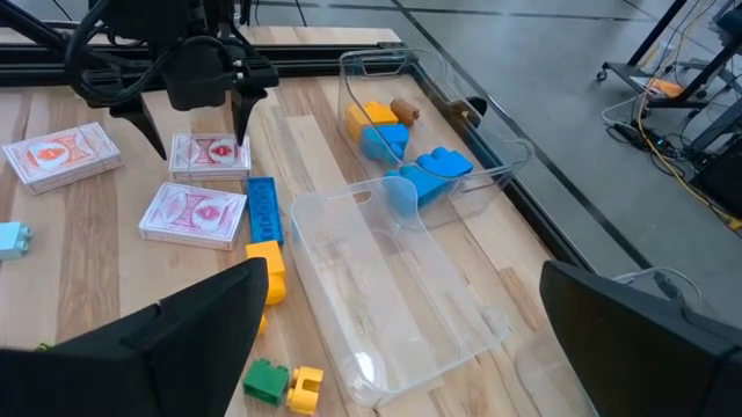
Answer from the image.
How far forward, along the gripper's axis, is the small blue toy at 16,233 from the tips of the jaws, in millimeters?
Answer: Approximately 222 millimeters
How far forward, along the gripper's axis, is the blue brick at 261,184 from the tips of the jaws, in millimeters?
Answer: Approximately 339 millimeters
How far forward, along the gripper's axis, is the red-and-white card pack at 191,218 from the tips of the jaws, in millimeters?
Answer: Approximately 273 millimeters
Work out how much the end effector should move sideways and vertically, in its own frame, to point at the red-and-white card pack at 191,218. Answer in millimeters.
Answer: Left: 199 millimeters, down: 92 millimeters
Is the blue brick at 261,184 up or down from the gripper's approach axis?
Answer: Down
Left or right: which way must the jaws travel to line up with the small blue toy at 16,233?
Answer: Left
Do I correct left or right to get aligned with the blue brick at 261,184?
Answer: Left
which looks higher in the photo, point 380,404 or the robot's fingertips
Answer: The robot's fingertips
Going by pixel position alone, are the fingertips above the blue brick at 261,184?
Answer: No
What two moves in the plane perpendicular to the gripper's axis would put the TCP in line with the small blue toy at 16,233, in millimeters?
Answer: Left: 339 millimeters, down: 87 millimeters
